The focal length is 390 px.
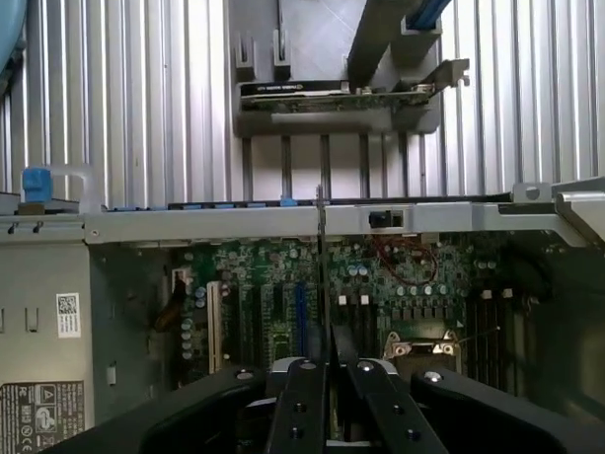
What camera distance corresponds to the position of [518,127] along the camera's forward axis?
0.41 meters

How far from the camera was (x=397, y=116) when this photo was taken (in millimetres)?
388

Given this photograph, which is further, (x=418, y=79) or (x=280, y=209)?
(x=418, y=79)

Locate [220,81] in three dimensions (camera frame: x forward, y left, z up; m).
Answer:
(0.393, 0.083, 0.148)

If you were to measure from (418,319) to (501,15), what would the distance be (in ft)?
1.08

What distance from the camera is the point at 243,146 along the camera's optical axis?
394 millimetres

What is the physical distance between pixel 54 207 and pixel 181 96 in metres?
0.20

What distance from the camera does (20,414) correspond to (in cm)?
22.0

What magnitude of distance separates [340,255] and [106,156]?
0.26 meters

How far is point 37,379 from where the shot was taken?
220mm

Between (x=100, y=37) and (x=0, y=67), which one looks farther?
(x=100, y=37)

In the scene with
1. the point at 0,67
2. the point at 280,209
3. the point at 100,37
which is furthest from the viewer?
the point at 100,37

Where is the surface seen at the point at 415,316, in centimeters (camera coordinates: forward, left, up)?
(37.2, -10.9, -8.6)

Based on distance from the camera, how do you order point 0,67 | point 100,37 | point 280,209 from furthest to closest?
point 100,37, point 0,67, point 280,209

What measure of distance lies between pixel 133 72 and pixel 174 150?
0.294ft

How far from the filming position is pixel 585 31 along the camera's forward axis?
41.6 centimetres

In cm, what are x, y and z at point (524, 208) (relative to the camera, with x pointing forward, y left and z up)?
(24.4, -14.0, 1.1)

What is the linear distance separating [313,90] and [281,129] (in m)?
0.08

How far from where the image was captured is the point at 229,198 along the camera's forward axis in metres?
0.39

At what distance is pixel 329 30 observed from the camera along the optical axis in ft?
1.28

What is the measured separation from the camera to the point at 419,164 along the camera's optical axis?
1.318 ft

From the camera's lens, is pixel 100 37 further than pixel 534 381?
Yes

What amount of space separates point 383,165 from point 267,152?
11.9cm
